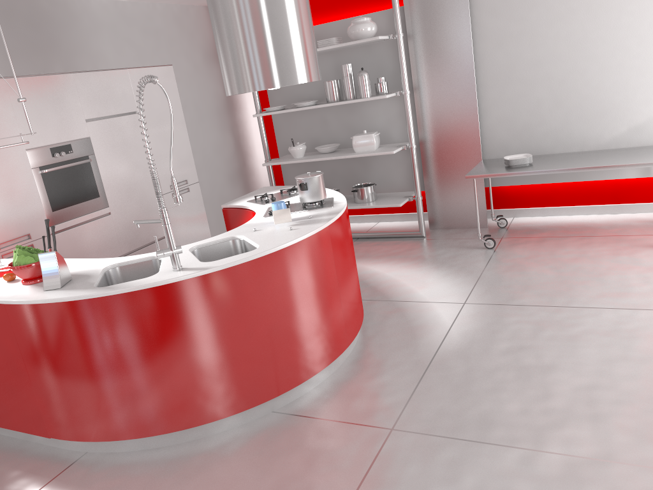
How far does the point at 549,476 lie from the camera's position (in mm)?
2260

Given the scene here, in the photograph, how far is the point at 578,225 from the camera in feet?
17.2

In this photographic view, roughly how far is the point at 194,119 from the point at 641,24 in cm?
413

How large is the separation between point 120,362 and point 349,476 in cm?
120

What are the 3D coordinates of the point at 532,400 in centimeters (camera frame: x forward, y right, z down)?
(276, 101, 76)

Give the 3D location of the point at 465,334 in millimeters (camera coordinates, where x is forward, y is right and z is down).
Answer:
(3536, 867, 560)

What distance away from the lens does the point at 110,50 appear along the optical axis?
486cm

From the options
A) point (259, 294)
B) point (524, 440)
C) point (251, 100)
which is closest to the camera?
point (524, 440)

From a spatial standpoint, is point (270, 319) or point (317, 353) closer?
point (270, 319)

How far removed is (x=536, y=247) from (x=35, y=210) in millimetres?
4040

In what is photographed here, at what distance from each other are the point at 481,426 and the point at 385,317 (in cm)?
142

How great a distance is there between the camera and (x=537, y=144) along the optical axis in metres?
5.24

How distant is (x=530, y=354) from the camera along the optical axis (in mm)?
3181

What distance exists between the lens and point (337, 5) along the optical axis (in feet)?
19.5

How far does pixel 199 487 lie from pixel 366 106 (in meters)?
4.27

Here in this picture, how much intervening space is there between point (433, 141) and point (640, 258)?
7.14 feet

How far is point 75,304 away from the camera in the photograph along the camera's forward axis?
8.66 ft

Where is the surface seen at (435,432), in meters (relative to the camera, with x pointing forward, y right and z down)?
(2.65, 0.51, 0.88)

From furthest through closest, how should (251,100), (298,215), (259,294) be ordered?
(251,100), (298,215), (259,294)

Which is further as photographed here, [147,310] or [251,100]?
[251,100]

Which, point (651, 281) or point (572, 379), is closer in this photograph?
point (572, 379)

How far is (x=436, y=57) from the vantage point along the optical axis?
209 inches

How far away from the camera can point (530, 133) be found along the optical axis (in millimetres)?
5231
